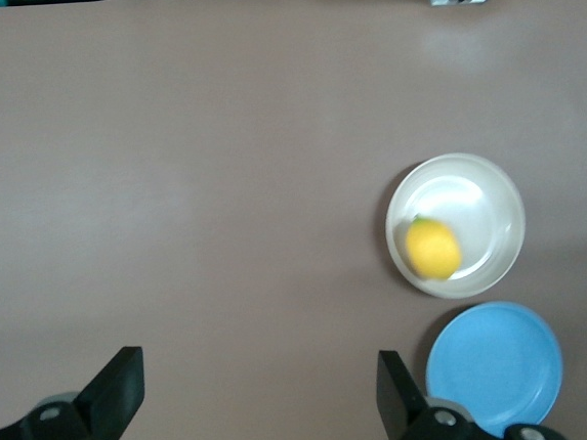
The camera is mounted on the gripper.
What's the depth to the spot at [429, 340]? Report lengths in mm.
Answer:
around 573 mm
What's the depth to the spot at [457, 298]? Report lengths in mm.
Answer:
around 555 mm
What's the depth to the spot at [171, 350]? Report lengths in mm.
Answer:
around 536 mm
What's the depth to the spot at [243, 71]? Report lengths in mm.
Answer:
around 544 mm
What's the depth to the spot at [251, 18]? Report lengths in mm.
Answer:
around 545 mm
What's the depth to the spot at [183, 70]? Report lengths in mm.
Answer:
around 536 mm
